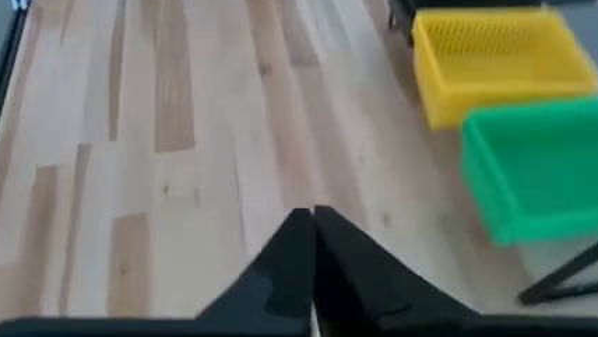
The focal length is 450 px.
From the viewpoint of this shot, is pixel (13,249) under 20 centimetres away? No.
How far apart are pixel (309,290) and pixel (78,111) in real space, point to point in cm? ~55.1 centimetres.
farther from camera: pixel (192,209) or pixel (309,290)? Pixel (192,209).
Pick the farther one: pixel (308,88) or pixel (574,288). Pixel (308,88).
In this picture, how far from the camera is pixel (555,161) in cm? ~46.3 centimetres.
camera to pixel (78,111) distance pls
(in cm) ~53.7 centimetres.
